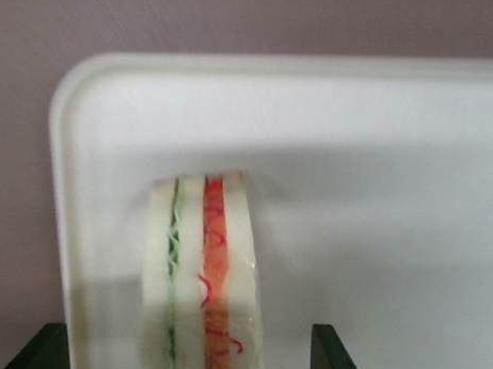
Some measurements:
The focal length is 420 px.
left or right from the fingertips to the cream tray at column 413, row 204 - Right.
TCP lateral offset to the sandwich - Right: 0.003 m.
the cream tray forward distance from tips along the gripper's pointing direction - 0.069 m.
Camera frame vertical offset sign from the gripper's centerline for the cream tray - Up.
